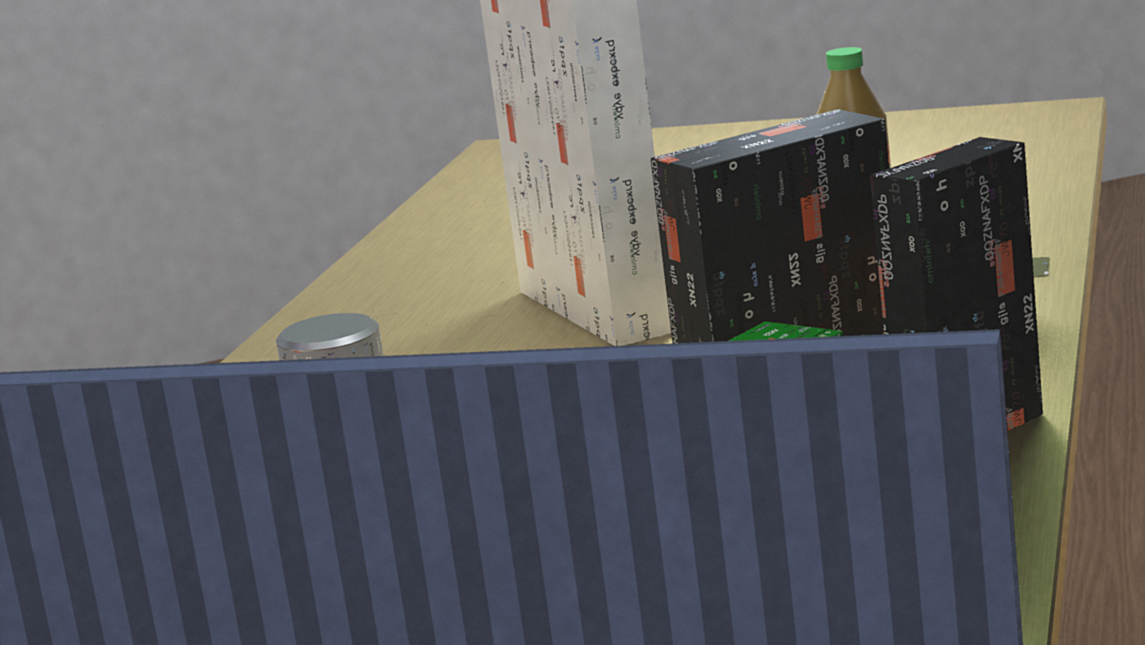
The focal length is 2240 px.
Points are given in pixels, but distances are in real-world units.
Can you measure the point at (1039, 413) to the point at (1032, 290)? A rough figure will do.
Answer:
around 0.1 m
What's the 3D distance the point at (891, 160) to the point at (620, 265)? A rough figure will do.
Answer:
around 0.6 m
The box at pixel (963, 255) — depth? A rough figure will do.
Answer:
around 1.5 m
Range to the point at (604, 173)? A rough figure will do.
Answer:
around 1.8 m
checking depth order, the point at (1097, 488) or the point at (891, 160) nearer the camera?
Answer:
the point at (891, 160)
